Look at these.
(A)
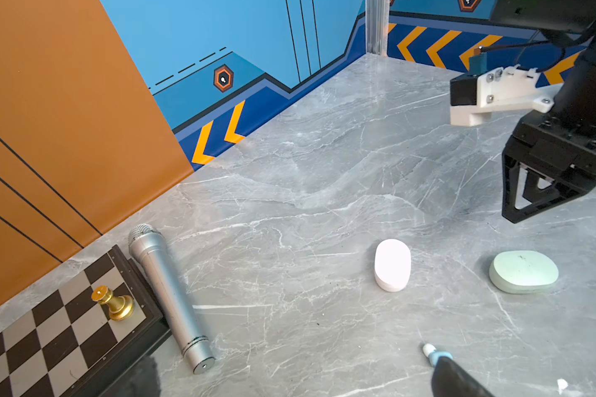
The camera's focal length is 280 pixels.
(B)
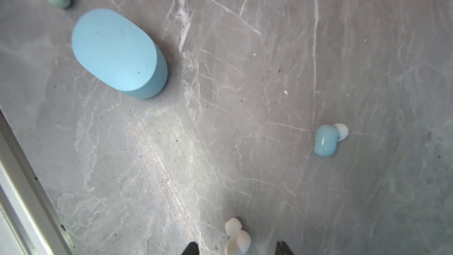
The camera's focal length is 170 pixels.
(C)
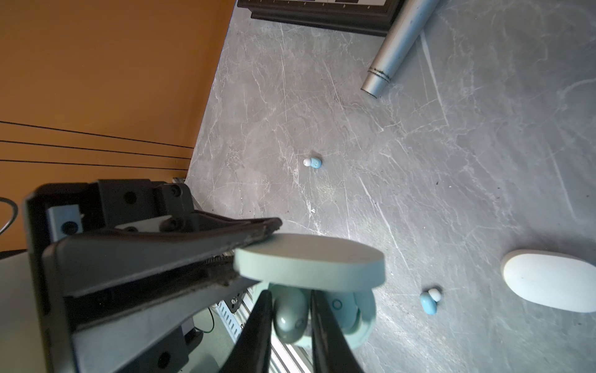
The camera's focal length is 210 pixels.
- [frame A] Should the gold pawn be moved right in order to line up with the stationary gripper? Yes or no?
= Yes.
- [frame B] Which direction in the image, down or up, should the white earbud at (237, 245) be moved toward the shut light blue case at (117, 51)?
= up
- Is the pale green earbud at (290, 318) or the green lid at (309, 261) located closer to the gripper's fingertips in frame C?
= pale green earbud
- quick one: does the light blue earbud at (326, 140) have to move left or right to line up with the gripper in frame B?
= left
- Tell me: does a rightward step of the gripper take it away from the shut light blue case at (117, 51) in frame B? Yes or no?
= Yes.
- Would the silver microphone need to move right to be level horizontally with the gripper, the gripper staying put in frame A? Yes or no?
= Yes.
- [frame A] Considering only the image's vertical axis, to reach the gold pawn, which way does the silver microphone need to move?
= down
